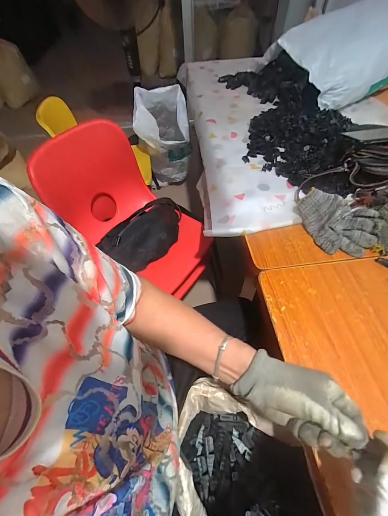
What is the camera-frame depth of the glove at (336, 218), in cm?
51.6
